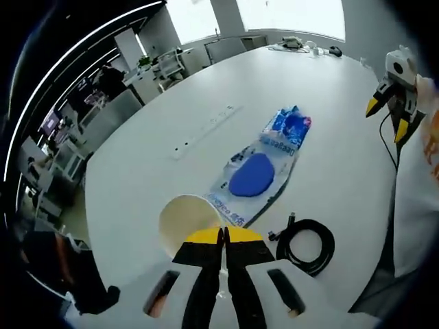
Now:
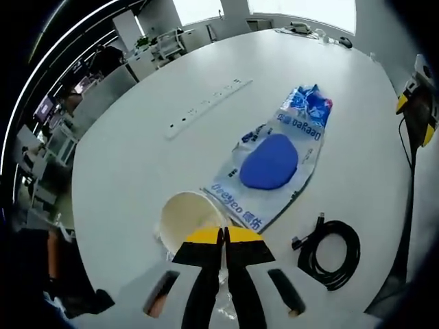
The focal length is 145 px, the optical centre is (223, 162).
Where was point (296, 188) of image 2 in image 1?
[272, 194]
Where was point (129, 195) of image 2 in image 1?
[143, 205]
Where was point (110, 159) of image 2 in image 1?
[124, 176]
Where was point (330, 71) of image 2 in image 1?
[316, 87]
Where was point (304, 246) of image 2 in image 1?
[280, 239]
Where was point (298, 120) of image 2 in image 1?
[276, 140]
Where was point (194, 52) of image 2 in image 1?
[193, 76]
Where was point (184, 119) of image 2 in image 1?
[186, 143]
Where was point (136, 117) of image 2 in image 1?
[144, 140]
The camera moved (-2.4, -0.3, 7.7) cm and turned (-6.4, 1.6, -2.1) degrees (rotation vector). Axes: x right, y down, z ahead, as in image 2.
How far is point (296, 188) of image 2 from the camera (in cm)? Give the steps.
Same point in image 1: (272, 194)
Lens distortion: too large to triangulate
Depth ≈ 19.0 cm
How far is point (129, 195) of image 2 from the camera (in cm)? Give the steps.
Same point in image 1: (143, 205)
Lens distortion: too large to triangulate
Depth ≈ 25.6 cm
